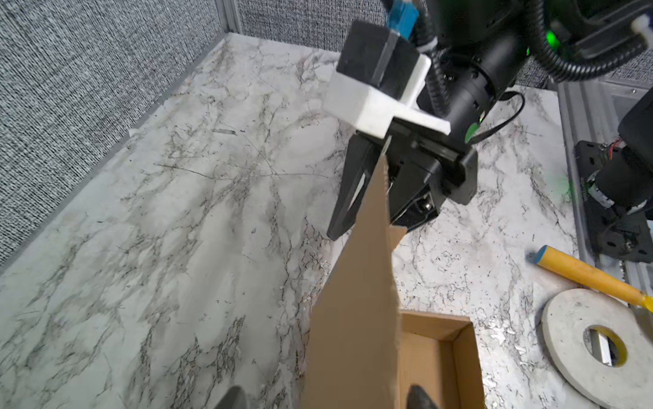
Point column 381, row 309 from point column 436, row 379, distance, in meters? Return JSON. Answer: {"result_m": 0.260}
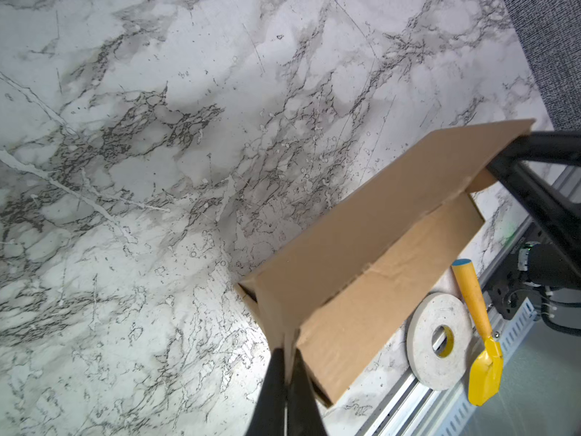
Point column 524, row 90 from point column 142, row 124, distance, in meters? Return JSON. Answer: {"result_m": 0.629}
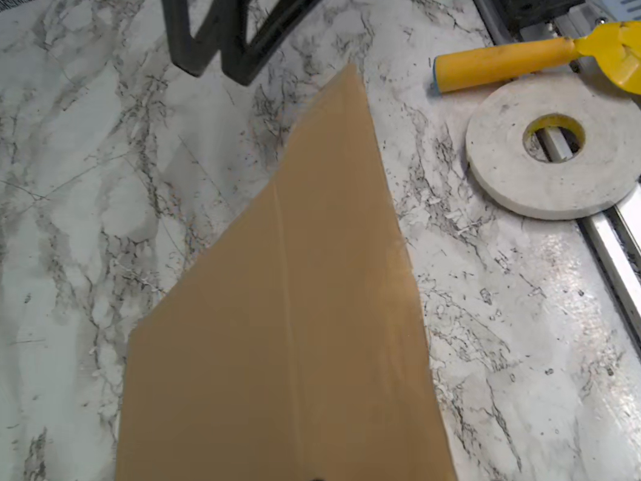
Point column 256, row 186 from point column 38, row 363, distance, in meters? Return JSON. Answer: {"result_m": 0.201}
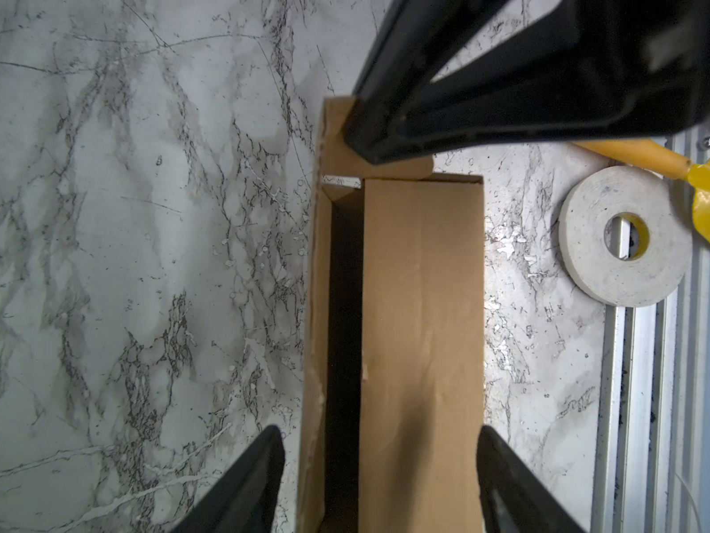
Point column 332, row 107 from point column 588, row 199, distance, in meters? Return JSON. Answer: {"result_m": 0.269}
